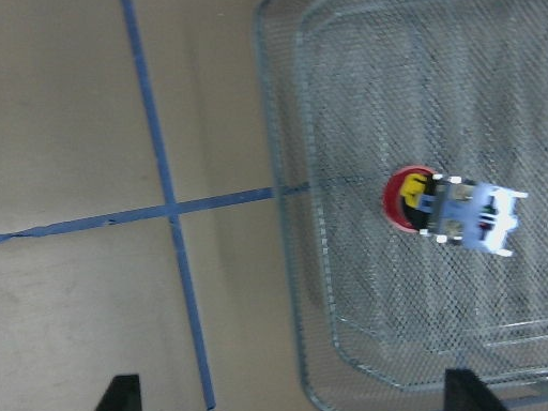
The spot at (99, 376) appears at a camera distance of 49.1 cm.
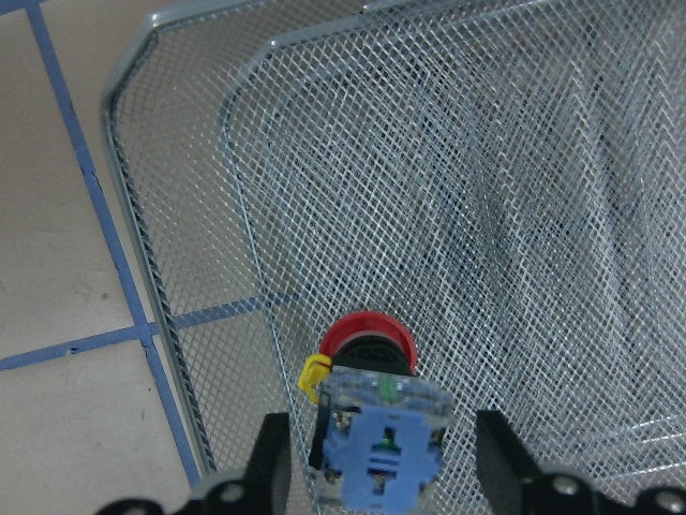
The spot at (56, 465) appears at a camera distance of 38.9 cm.
